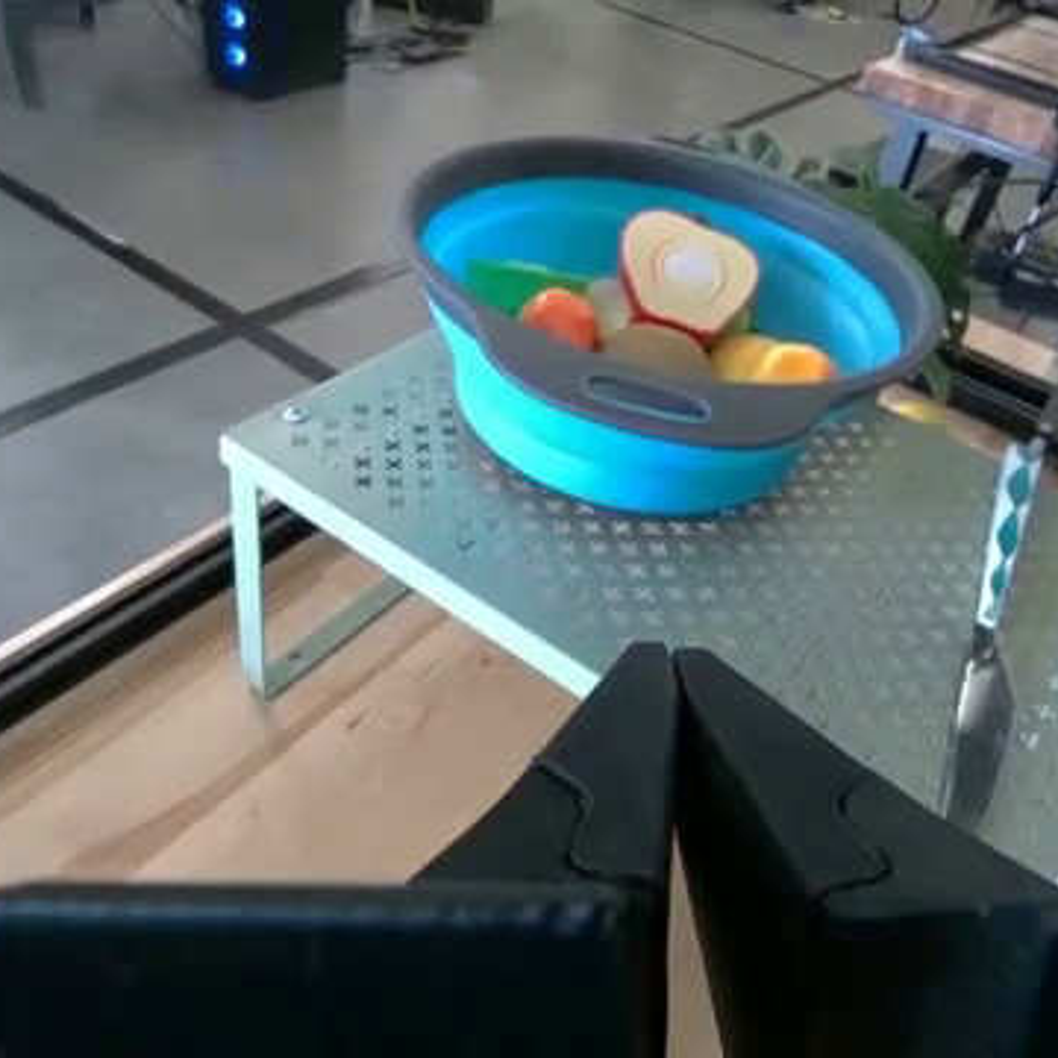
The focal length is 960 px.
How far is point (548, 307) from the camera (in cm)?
34.0
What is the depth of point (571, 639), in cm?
29.9
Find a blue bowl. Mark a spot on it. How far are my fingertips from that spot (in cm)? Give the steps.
Where the fingertips would meet: at (664, 704), depth ≈ 11.0 cm
Blue bowl: at (633, 468), depth ≈ 31.5 cm
Ahead = object depth - fingertip depth = 31.5 - 11.0 = 20.5 cm
Right of the fingertips ≈ 0.9 cm
Down from the fingertips ≈ -4.2 cm
Straight-line distance = √(ahead² + right² + down²) = √(20.5² + 0.9² + (-4.2)²) = 20.9 cm
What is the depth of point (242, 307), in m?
2.302
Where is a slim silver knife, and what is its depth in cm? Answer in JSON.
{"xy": [985, 700], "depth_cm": 30.5}
